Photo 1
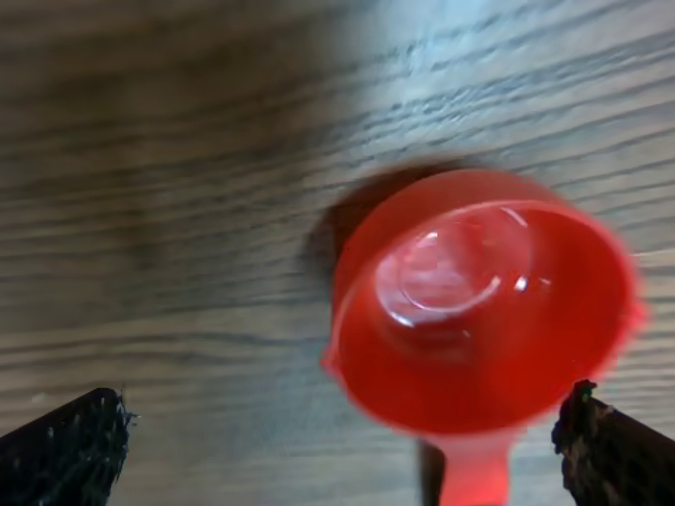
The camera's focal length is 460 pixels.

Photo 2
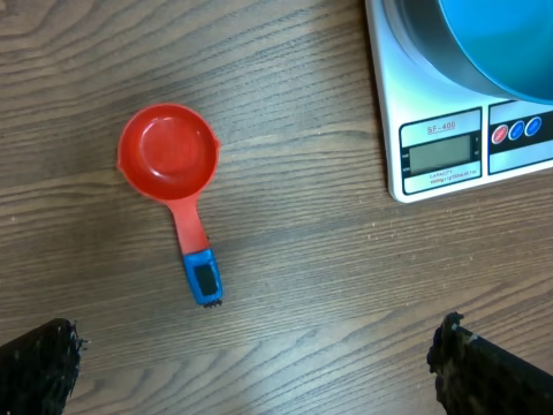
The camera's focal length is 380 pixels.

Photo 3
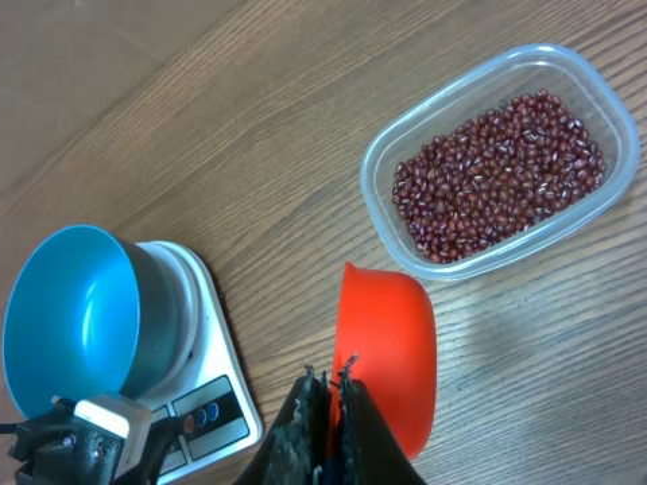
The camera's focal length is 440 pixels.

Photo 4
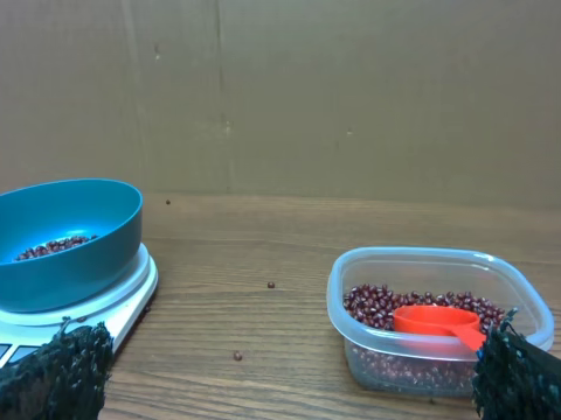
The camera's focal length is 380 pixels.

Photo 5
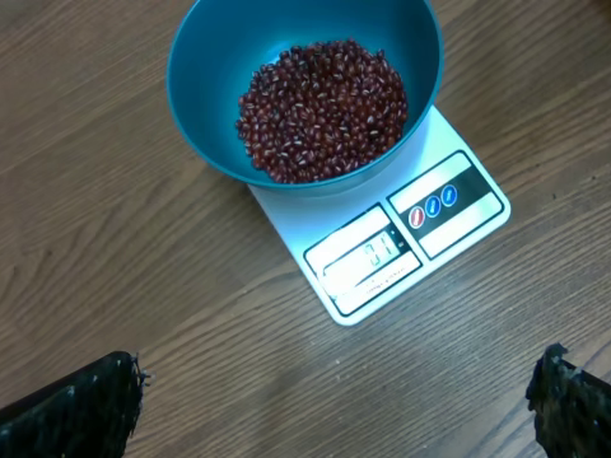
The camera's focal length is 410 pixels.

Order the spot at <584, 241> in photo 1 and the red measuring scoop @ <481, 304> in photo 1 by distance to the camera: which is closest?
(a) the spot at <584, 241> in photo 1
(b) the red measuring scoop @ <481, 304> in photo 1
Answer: a
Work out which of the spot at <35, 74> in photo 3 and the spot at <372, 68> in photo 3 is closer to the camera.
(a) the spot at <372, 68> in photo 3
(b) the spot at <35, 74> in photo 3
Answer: a
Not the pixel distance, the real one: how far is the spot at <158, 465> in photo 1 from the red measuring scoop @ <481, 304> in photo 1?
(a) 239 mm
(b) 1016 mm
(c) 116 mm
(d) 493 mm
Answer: c
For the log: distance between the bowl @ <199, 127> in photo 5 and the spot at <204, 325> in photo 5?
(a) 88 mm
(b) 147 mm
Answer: b
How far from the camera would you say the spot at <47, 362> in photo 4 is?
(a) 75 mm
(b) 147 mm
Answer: a
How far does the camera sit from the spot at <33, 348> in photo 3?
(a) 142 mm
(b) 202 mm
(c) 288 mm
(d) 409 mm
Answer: d
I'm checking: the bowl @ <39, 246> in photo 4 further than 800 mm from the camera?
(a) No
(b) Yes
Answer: a
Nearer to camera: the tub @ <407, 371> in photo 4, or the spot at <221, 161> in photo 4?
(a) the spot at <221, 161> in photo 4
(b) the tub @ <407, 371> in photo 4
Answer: b
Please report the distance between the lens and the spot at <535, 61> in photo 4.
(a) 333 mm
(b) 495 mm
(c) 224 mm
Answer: b
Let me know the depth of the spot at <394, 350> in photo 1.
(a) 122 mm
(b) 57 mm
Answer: a
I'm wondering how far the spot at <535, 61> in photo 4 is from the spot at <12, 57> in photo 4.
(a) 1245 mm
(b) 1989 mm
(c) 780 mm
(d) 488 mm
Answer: c
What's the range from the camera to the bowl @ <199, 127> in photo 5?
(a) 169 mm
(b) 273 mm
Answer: b
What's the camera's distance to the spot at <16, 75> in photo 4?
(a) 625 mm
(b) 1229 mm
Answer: a
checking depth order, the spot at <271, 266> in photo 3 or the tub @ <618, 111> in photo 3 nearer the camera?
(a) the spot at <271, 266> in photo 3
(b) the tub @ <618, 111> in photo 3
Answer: b
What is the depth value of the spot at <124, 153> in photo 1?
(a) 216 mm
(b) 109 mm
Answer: b
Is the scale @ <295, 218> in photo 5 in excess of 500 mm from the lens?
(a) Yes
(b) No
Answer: b
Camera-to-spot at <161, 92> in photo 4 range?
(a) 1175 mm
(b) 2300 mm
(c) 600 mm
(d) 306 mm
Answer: c
